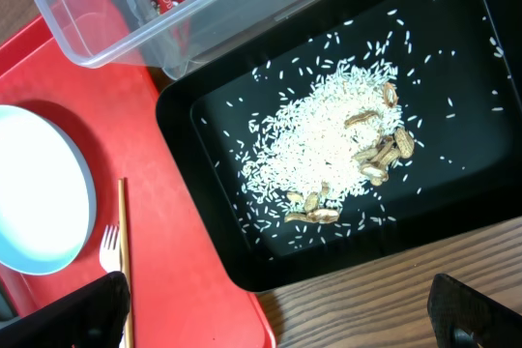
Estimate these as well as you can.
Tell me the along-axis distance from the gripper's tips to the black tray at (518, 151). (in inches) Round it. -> 6 in
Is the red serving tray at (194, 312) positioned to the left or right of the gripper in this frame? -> Left
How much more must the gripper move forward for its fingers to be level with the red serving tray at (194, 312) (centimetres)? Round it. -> 17 cm
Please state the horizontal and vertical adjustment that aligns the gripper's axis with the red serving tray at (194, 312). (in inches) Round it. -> 4 in to the left and 8 in down
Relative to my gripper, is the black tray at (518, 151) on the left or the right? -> Right
